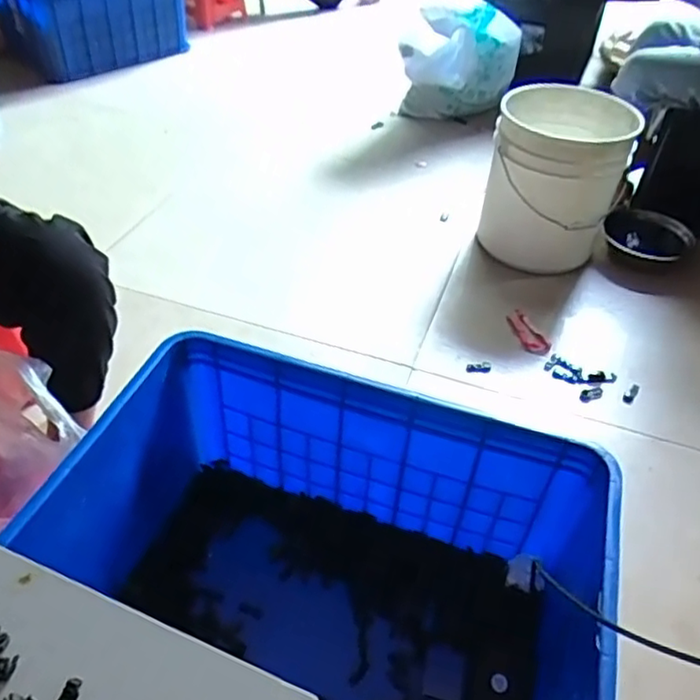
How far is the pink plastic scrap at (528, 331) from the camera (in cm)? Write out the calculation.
Edge pixels: (509, 314), (545, 355)
True size ~ 11.7 cm
Size in pixels = sqrt((545 - 509)**2 + (355 - 314)**2) = 55 px
Focal length ~ 630 px
Distance = focal length * true size / size in pixels = 630 * 11.7 / 55 = 134.0 cm
